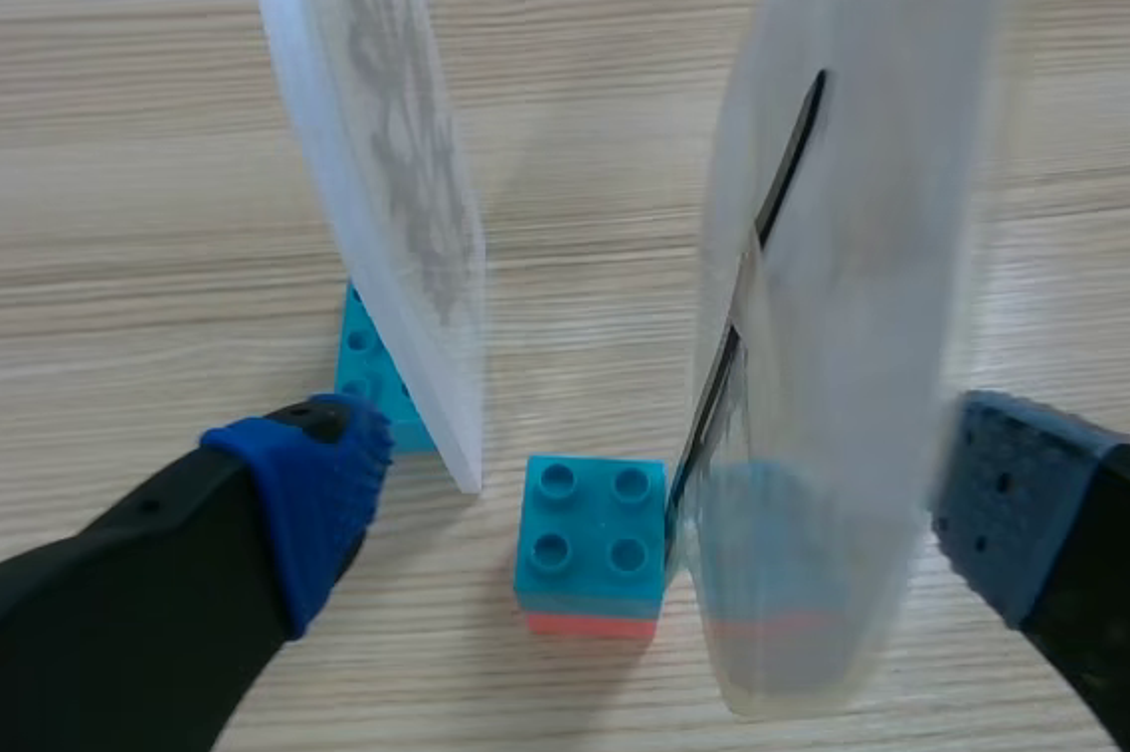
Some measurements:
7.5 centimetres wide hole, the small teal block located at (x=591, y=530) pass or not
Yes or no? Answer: yes
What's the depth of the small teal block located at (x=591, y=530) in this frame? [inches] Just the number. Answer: 6.8
